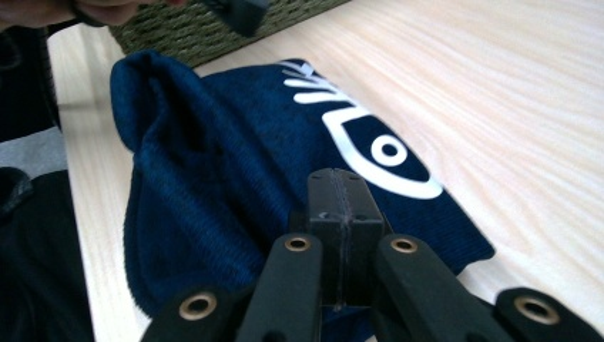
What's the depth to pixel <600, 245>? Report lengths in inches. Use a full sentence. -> In this image, the depth of pixel <600, 245> is roughly 6.8 in.
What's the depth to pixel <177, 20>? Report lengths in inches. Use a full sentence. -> In this image, the depth of pixel <177, 20> is roughly 11.6 in.
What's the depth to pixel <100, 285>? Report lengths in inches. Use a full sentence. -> In this image, the depth of pixel <100, 285> is roughly 7.9 in.
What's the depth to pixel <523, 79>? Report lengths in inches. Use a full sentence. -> In this image, the depth of pixel <523, 79> is roughly 9.9 in.
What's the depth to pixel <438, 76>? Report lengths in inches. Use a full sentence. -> In this image, the depth of pixel <438, 76> is roughly 10.5 in.
